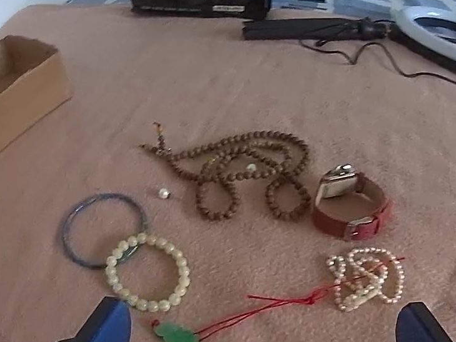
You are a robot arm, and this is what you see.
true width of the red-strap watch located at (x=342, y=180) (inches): 2
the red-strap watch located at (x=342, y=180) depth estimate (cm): 30
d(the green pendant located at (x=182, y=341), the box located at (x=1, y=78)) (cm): 47
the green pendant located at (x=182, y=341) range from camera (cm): 22
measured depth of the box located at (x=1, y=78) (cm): 45
